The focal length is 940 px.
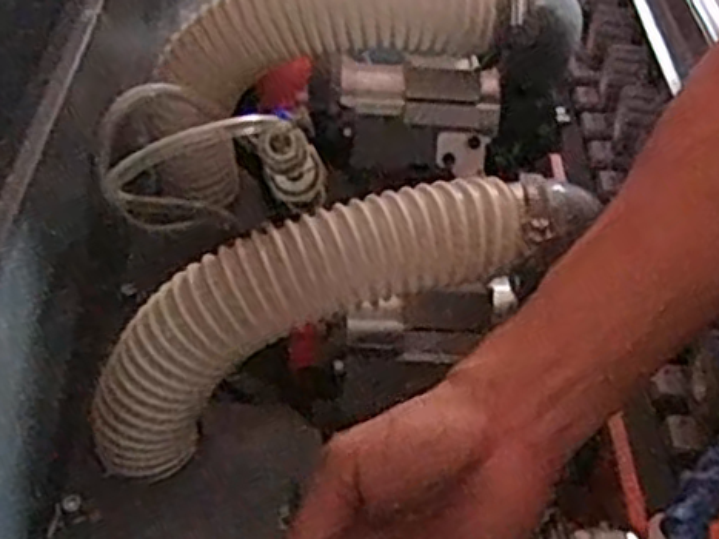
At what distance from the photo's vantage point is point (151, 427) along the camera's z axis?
47.9 cm

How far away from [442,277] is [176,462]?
6.88 inches

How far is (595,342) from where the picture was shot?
15.91 inches

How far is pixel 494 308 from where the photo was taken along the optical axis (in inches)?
22.01

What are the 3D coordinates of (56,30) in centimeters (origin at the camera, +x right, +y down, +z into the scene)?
(-23.7, -18.7, 74.5)

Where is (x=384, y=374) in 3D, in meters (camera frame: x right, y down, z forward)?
(0.014, 0.061, 0.543)

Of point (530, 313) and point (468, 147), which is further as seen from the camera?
point (468, 147)

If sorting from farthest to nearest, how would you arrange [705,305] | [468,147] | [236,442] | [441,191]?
[468,147] → [236,442] → [441,191] → [705,305]

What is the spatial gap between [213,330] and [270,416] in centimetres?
9.2

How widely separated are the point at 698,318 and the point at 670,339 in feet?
0.049

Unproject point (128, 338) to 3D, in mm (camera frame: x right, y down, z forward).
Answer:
(-115, 34, 476)

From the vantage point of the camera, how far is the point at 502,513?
0.402 metres

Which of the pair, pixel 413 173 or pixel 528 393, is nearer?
pixel 528 393

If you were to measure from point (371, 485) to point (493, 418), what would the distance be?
5.9 cm

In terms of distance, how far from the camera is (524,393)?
0.405 meters

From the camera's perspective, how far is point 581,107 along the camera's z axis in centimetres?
78.4

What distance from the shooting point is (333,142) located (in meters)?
0.634

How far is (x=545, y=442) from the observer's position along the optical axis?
405 millimetres

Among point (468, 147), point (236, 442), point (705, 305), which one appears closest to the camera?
point (705, 305)

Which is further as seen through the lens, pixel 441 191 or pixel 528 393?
pixel 441 191

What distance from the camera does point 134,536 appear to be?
481 millimetres

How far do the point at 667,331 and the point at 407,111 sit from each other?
0.285 m

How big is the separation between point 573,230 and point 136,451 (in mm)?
251
